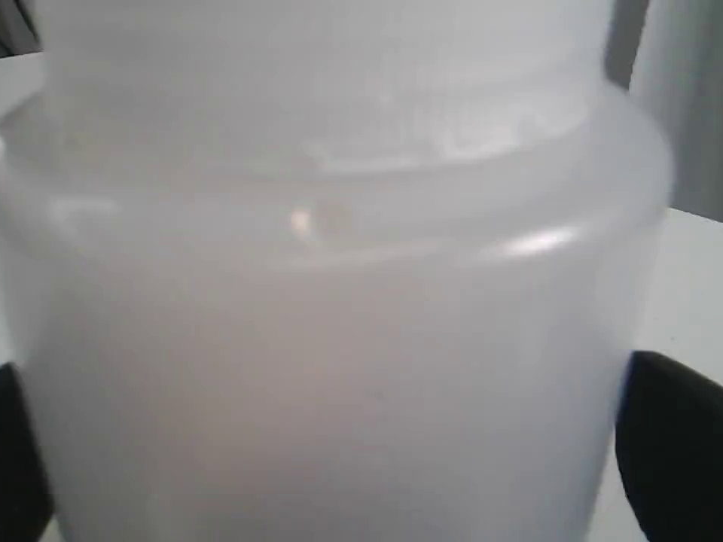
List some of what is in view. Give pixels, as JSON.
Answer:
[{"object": "bottle", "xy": [325, 339]}]

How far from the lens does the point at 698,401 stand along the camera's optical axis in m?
0.097

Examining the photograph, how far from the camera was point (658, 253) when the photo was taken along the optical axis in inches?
13.91

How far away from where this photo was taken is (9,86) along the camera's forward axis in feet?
1.878

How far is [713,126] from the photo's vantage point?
1007 millimetres

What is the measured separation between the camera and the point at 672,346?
0.280m

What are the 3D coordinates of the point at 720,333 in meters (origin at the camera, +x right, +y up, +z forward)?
(0.151, -0.026, 0.291)

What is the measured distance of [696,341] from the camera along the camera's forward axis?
0.935 feet

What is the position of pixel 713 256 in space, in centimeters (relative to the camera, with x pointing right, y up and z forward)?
(18.1, 0.8, 35.4)

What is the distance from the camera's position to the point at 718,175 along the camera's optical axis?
1.024 metres

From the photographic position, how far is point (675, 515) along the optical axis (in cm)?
10.1
